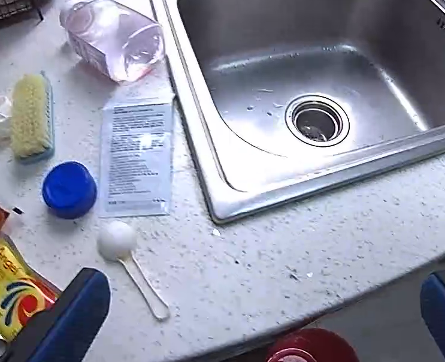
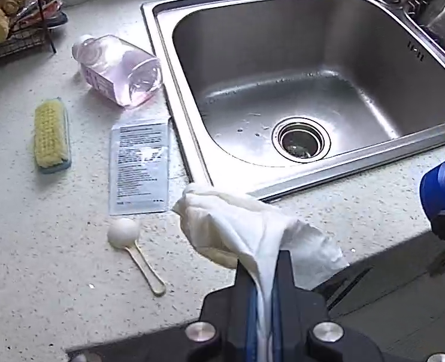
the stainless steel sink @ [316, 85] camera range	701 millimeters
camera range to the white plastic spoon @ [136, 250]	312 millimeters
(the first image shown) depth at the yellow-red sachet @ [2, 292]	234 millimeters
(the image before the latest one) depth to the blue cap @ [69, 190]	260 millimeters
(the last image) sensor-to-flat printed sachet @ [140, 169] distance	351 millimeters
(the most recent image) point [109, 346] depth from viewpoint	270 millimeters
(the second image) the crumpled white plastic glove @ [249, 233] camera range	119 millimeters
